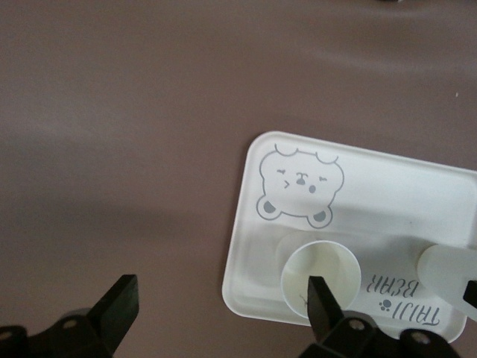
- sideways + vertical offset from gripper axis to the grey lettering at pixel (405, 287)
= right: 8.5 inches, down: 3.4 inches
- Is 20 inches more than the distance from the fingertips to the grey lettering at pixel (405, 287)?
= yes
